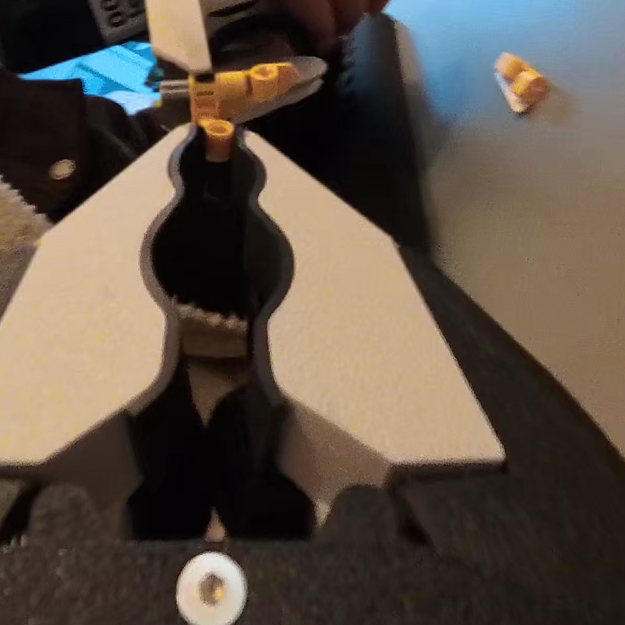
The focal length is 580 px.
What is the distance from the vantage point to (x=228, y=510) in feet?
0.74

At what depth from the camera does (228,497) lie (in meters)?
0.23

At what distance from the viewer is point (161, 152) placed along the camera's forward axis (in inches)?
4.41

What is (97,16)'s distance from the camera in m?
0.24

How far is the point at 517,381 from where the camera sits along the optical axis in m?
0.08

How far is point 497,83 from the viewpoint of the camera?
0.786 feet

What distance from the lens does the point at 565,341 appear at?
167 millimetres
